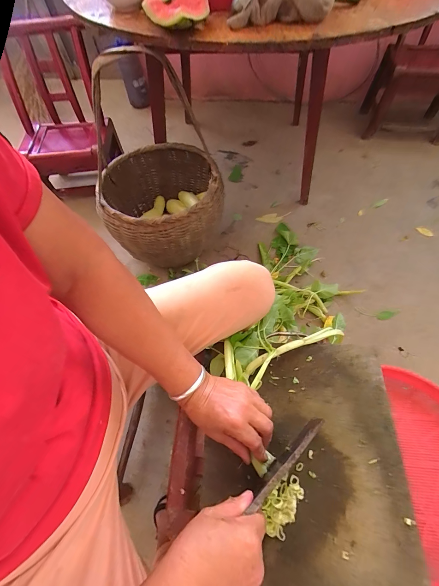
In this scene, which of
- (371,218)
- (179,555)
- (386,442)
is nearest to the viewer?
(179,555)

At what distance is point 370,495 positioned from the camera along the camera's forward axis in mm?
352

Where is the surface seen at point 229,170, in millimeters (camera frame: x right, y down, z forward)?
(48, -597, 1284)

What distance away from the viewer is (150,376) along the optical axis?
436 mm

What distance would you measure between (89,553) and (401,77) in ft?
6.691

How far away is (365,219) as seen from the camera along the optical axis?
116.2 centimetres

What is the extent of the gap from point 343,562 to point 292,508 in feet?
0.253

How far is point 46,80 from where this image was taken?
0.973 metres

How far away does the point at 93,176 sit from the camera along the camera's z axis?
103.1 cm

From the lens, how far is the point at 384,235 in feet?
3.588

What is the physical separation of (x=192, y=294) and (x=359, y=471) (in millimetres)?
345

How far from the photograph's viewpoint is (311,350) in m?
0.451

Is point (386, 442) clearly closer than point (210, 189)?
Yes

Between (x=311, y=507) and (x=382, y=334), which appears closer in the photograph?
(x=311, y=507)

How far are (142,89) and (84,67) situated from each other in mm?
464

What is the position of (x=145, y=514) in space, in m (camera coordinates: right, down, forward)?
(-0.183, 0.553, 0.657)

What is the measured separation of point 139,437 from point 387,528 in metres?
0.606

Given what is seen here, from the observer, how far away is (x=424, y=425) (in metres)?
0.728

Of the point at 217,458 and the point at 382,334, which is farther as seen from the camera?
the point at 382,334

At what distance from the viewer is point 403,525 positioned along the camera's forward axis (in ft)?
1.100

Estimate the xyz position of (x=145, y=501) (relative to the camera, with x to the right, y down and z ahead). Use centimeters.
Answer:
(-18.9, 53.0, 66.8)

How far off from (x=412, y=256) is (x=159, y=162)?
1048 millimetres

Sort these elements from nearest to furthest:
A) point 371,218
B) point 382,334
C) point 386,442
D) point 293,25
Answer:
point 386,442, point 293,25, point 382,334, point 371,218
